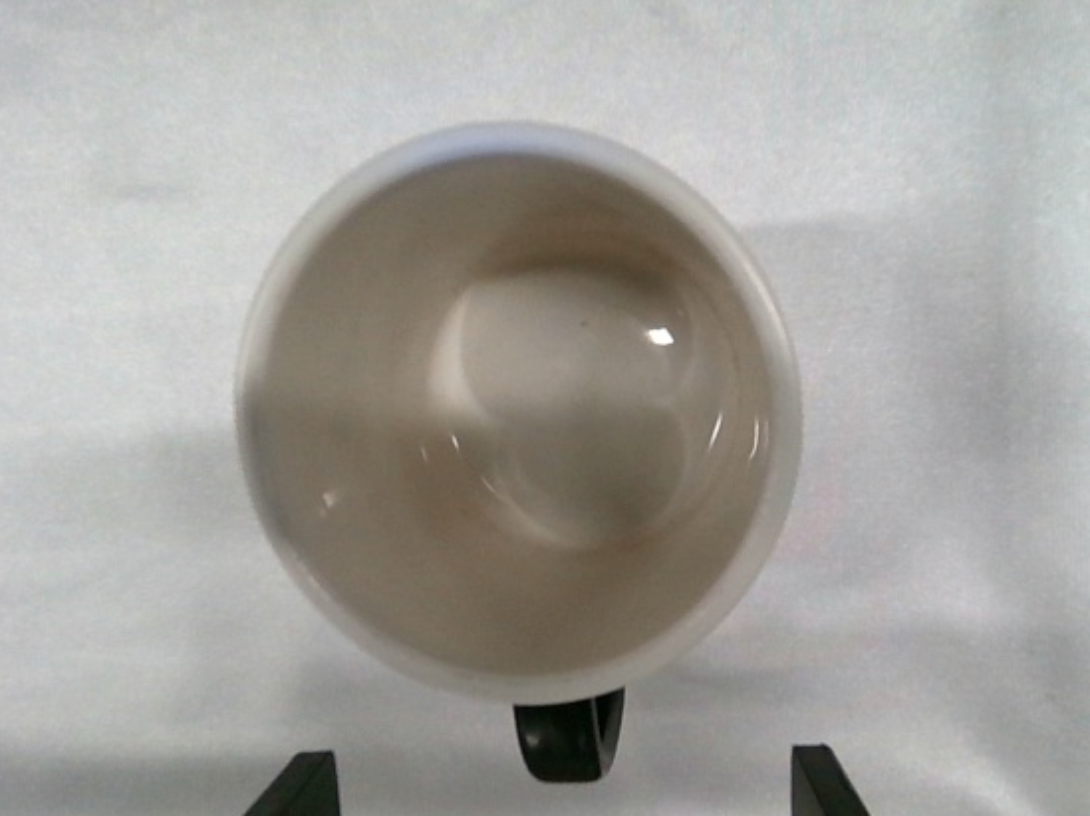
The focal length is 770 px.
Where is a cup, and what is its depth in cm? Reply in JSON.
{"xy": [519, 378], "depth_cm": 20.6}
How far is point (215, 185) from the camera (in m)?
0.209
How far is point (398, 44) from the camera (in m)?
0.199
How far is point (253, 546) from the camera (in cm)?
22.3
